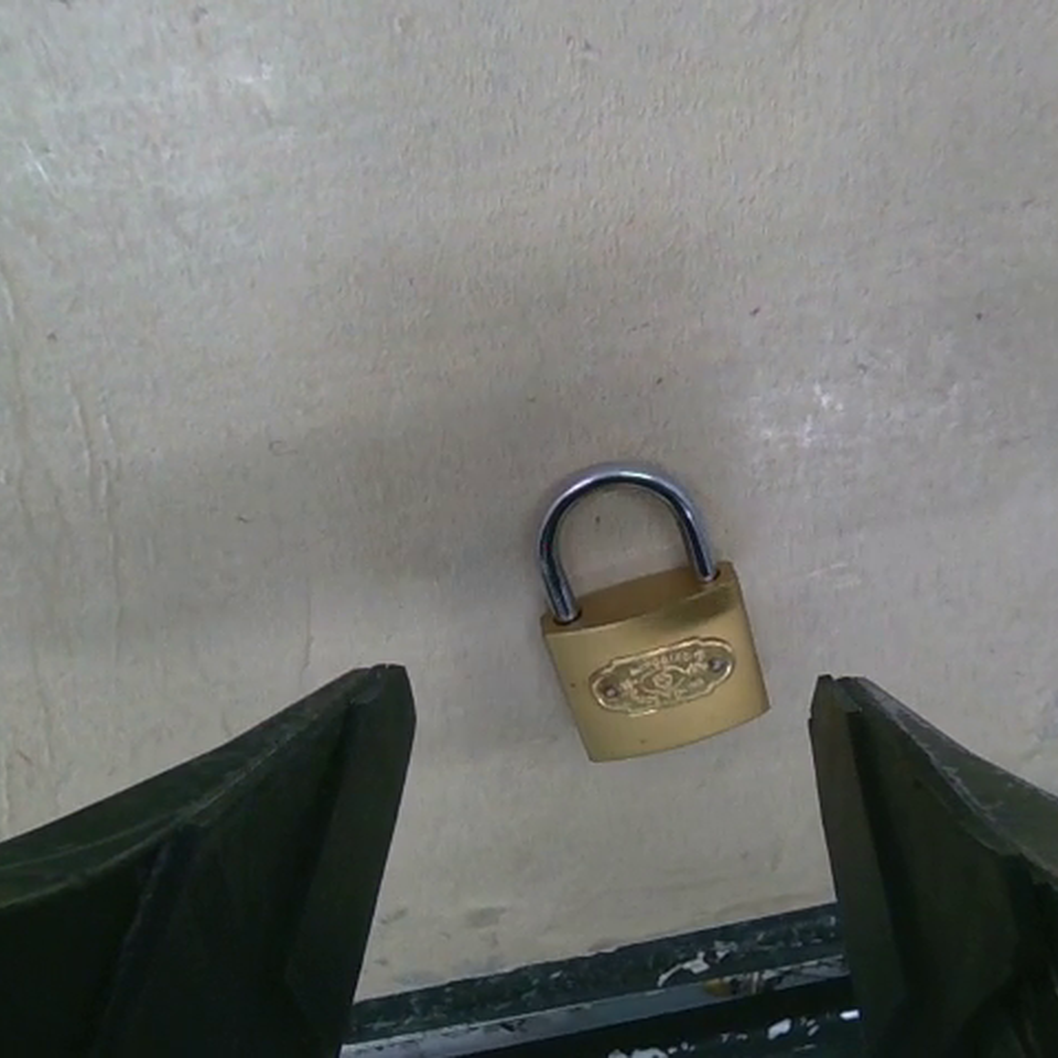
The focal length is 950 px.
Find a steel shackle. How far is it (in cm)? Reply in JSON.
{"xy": [642, 474], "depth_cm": 16.6}
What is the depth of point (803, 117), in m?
0.148
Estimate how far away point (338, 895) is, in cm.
11.4
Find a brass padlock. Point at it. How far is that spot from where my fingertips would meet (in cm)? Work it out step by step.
Where the fingertips would meet: pixel (609, 693), depth ≈ 14.8 cm
Brass padlock: pixel (649, 640), depth ≈ 17.2 cm
Forward = object depth - fingertip depth = 17.2 - 14.8 = 2.4 cm
Right of the fingertips ≈ 0.6 cm
Down from the fingertips ≈ -0.6 cm
Distance = √(forward² + right² + down²) = √(2.4² + 0.6² + (-0.6)²) = 2.5 cm
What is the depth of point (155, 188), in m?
0.140
